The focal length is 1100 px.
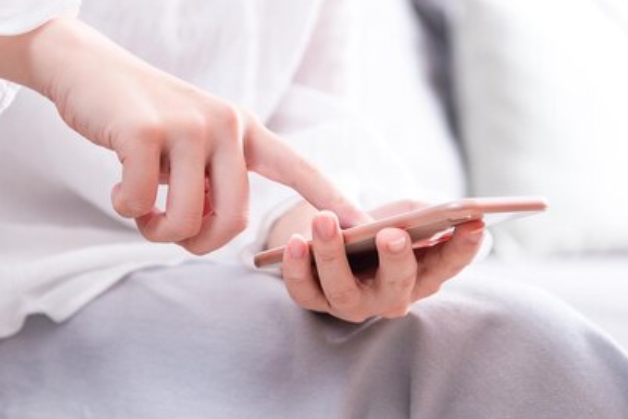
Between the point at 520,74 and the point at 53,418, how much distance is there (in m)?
0.98

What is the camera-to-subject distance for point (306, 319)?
2.40ft

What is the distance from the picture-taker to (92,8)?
35.5 inches

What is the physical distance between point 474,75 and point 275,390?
96cm

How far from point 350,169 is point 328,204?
284 millimetres

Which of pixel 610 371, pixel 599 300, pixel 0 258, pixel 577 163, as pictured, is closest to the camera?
pixel 610 371

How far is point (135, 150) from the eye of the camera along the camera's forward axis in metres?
0.55

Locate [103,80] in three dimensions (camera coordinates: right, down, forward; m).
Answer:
(-0.11, -0.07, 0.58)

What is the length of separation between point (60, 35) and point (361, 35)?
102 centimetres

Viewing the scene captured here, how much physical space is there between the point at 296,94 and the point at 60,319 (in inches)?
12.9

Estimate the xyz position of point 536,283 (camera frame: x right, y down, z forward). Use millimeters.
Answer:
(263, 87, 1313)

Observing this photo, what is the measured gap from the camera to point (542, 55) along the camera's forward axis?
1.57 meters

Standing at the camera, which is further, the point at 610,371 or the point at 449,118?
the point at 449,118

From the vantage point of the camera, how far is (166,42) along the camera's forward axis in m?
0.94

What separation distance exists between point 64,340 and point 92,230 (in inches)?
5.2

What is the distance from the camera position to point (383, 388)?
71 cm

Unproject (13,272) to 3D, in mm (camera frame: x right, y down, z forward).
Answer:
(-227, 48, 824)

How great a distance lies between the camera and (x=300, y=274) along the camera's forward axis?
0.66m

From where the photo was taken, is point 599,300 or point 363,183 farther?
point 599,300

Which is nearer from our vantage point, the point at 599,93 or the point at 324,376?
the point at 324,376

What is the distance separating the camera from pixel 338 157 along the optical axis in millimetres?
945

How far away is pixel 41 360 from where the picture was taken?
798 mm

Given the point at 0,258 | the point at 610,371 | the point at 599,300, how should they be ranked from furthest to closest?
the point at 599,300
the point at 0,258
the point at 610,371
